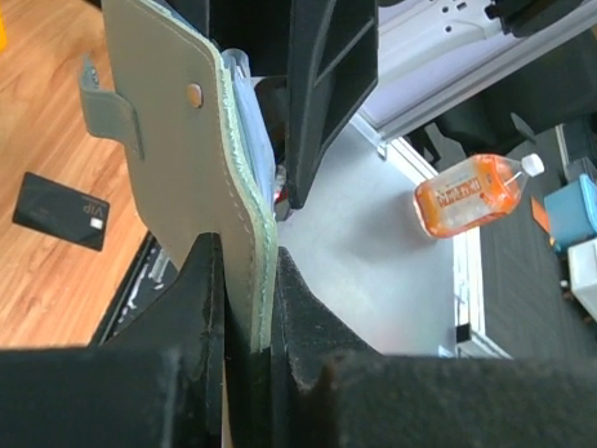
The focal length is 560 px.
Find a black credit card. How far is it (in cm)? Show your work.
Location: (63, 212)
Edge pixels: (19, 197), (105, 226)
Apparent span = sqrt((105 - 19)^2 + (226 - 197)^2) = 91 px
Actual span ≈ 8.2 cm
Depth = focal length * actual span / apparent span = 560 * 8.2 / 91 = 50.5 cm
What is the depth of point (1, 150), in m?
0.492
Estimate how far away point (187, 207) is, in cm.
14.9
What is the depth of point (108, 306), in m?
0.496
